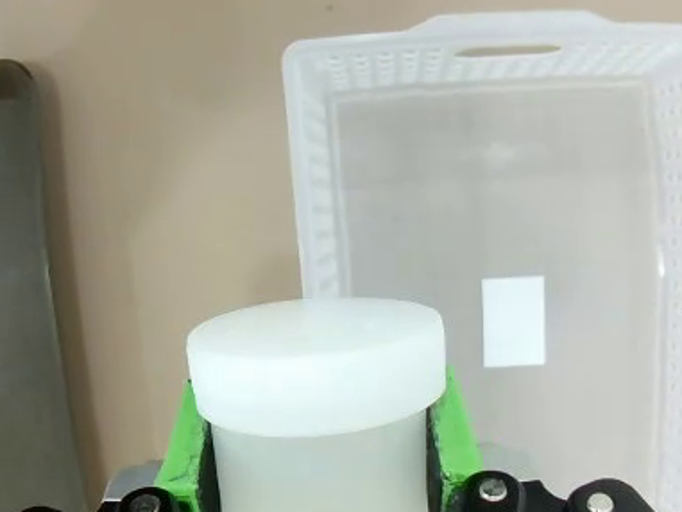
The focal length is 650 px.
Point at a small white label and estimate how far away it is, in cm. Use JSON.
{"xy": [514, 321], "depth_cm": 35.6}
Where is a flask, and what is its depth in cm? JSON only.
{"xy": [312, 376], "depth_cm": 11.7}
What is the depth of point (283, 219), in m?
0.366
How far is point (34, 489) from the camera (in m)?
0.396
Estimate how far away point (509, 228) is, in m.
0.352
